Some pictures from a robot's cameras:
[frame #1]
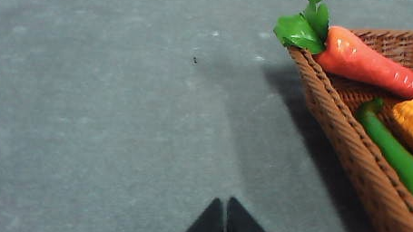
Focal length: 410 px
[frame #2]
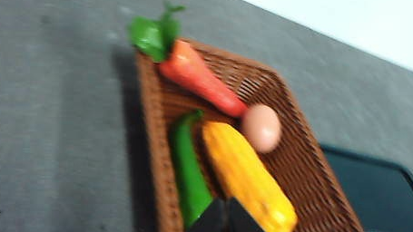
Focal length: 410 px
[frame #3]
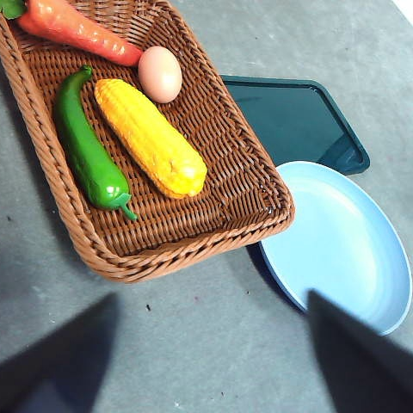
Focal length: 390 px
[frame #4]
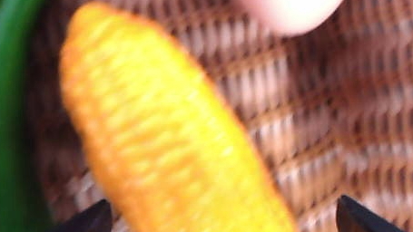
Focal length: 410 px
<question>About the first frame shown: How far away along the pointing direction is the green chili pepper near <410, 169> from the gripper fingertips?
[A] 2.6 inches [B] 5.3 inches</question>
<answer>B</answer>
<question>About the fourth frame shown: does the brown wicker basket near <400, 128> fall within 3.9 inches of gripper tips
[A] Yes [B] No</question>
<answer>A</answer>
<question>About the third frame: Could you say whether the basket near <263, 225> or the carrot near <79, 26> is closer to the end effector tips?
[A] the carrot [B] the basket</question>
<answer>B</answer>
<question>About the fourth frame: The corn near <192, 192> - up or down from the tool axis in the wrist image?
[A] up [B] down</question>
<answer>A</answer>
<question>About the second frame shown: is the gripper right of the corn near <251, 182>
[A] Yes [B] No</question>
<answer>B</answer>
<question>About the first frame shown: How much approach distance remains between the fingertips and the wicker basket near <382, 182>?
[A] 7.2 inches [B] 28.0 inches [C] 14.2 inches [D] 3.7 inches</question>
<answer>D</answer>
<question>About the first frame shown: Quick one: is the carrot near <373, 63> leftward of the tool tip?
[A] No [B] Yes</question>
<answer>A</answer>
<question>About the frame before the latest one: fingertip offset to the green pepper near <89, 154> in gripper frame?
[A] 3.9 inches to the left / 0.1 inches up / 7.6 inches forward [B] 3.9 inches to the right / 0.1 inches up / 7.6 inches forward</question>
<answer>A</answer>
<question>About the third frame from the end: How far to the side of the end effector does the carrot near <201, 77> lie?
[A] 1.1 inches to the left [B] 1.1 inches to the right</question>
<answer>A</answer>
